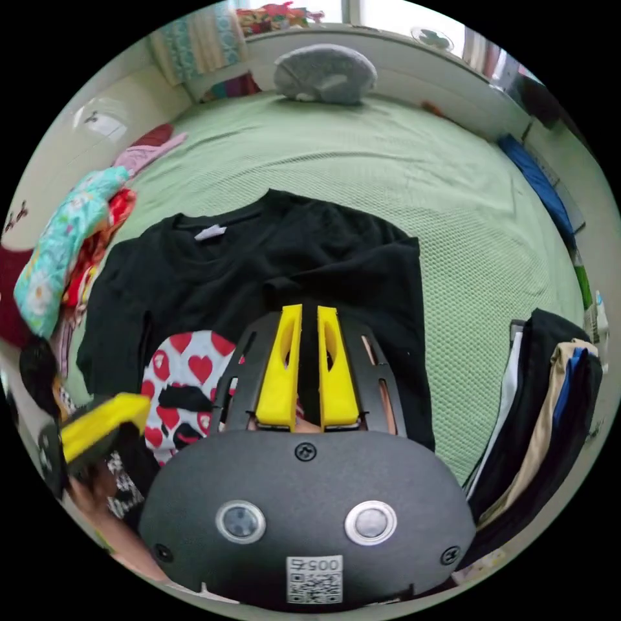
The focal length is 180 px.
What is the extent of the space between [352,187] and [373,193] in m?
0.03

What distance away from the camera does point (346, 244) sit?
0.19m

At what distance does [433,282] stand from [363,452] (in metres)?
0.21

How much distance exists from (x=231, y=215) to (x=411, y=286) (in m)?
0.24

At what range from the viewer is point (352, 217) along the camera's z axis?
0.20 metres

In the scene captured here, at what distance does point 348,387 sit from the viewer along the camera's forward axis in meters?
0.07

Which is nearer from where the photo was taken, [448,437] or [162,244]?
[448,437]

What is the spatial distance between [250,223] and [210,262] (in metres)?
0.07

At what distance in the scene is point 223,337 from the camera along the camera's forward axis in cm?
17.9

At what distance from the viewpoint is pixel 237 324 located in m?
0.18

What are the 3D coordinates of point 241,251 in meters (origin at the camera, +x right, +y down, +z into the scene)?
(-0.083, -0.072, 0.193)

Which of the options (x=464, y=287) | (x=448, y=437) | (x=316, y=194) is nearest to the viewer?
(x=448, y=437)

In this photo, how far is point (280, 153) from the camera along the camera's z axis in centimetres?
26.0

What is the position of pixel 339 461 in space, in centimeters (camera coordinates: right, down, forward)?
(0.8, 4.3, 4.2)

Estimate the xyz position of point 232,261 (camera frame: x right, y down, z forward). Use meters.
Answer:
(-0.092, -0.060, 0.191)

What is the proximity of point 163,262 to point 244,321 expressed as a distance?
150 mm

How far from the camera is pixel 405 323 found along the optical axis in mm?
167

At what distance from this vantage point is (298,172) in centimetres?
24.1

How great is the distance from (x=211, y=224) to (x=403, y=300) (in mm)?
260

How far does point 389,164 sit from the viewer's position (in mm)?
249

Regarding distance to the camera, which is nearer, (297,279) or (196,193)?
(297,279)

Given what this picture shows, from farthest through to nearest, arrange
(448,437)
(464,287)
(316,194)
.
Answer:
1. (316,194)
2. (464,287)
3. (448,437)
